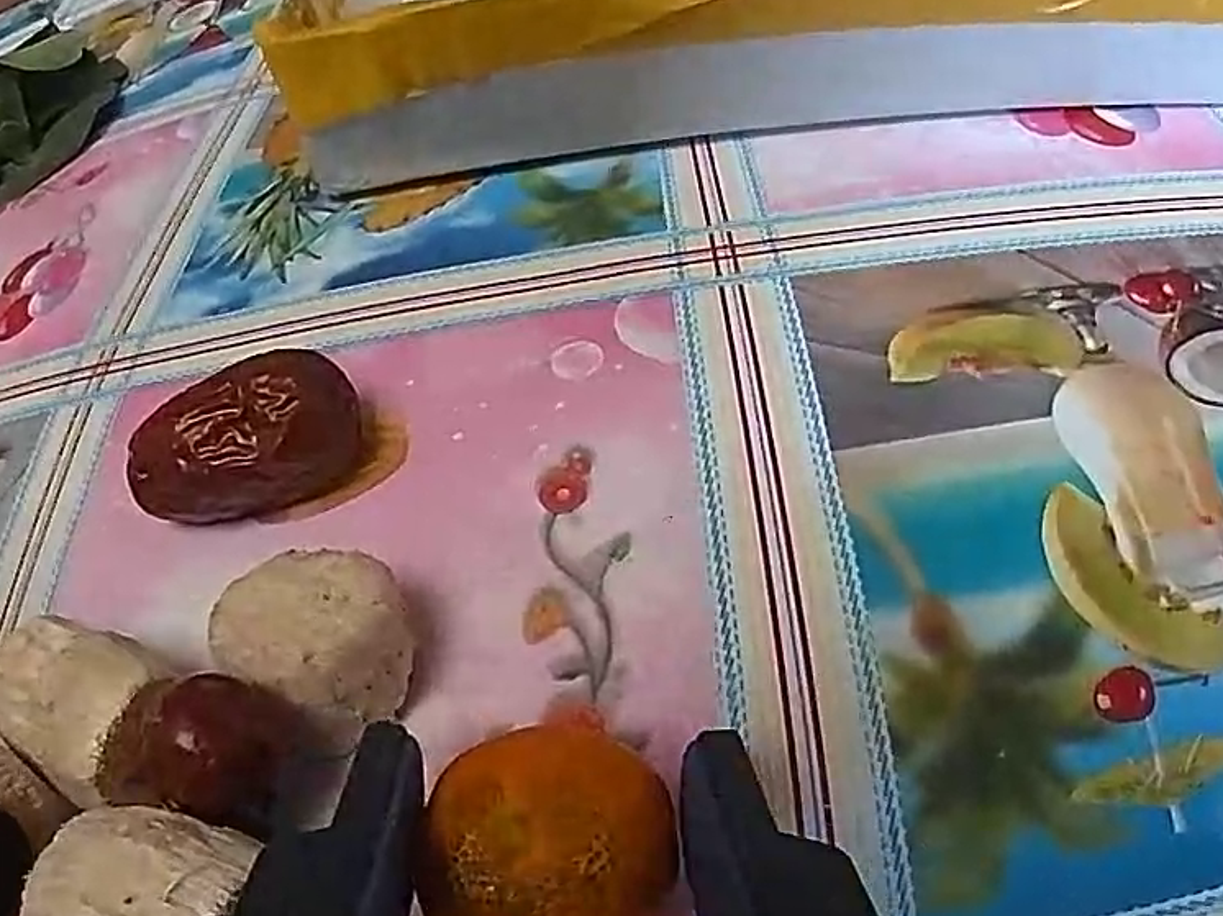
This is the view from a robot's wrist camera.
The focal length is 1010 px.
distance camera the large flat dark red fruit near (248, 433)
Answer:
16.7 cm from the camera.
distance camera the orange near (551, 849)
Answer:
10.4 cm from the camera.
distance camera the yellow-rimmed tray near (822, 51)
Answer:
20.4 cm from the camera.
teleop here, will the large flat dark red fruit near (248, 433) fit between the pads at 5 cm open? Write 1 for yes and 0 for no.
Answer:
1
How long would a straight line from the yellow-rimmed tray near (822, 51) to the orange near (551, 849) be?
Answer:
It comes to 18.1 cm.
